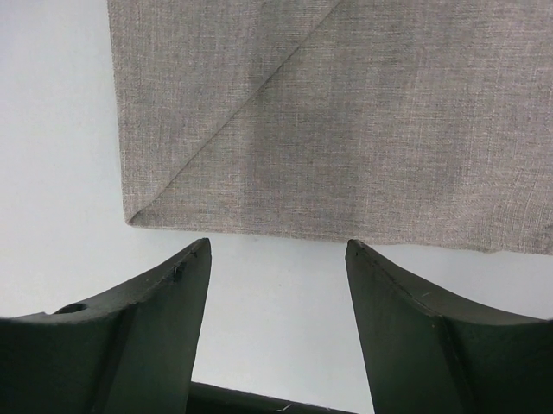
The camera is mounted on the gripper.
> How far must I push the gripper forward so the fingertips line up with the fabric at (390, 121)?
3.1 inches.
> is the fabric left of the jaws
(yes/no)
No.
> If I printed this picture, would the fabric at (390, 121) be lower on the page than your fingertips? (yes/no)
No.
